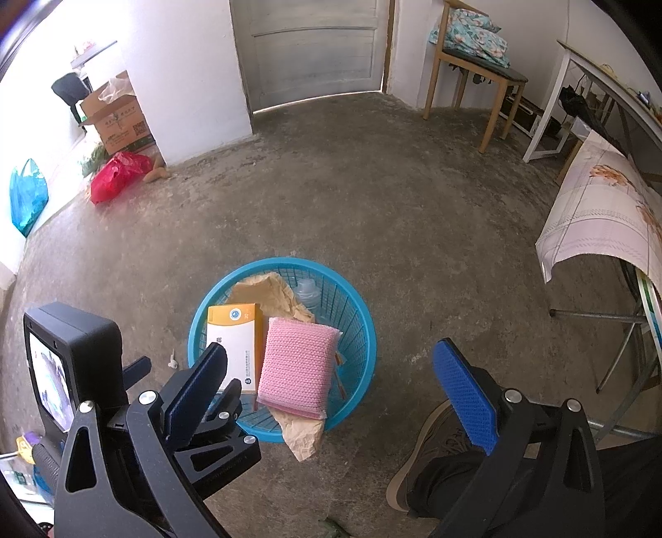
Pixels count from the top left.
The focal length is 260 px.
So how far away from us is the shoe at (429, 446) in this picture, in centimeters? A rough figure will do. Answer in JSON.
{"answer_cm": 37}
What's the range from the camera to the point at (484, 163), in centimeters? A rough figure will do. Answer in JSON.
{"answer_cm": 88}
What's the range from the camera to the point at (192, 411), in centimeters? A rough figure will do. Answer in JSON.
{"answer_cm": 8}
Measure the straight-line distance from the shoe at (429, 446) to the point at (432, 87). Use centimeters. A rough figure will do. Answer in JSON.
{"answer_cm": 133}
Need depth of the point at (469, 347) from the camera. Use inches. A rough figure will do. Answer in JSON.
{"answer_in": 20}
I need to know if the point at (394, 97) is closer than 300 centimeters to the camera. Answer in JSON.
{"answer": true}
